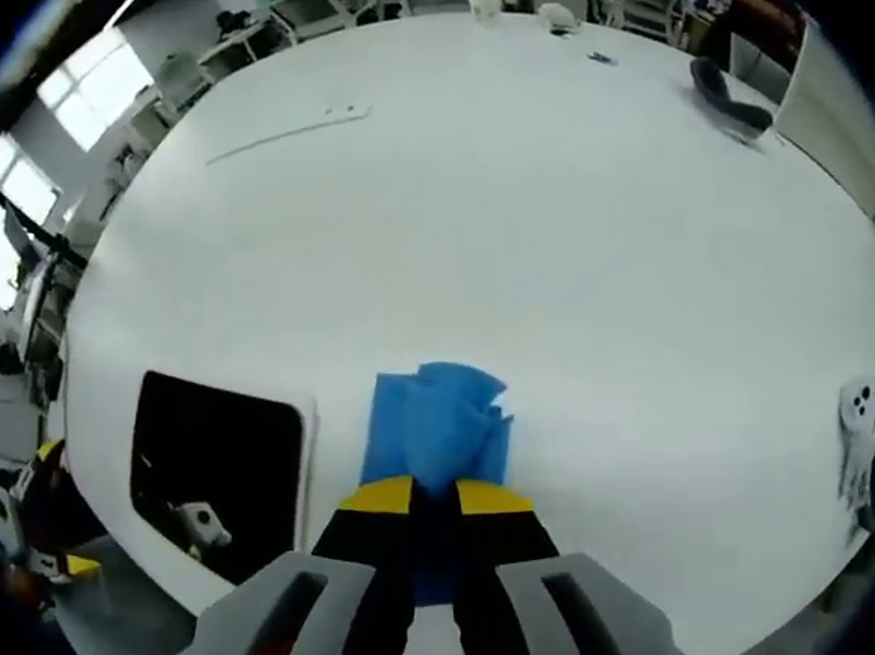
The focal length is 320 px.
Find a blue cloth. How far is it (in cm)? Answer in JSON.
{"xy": [435, 431], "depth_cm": 10.6}
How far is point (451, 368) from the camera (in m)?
0.117
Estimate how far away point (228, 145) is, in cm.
38.2
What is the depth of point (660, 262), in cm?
19.3
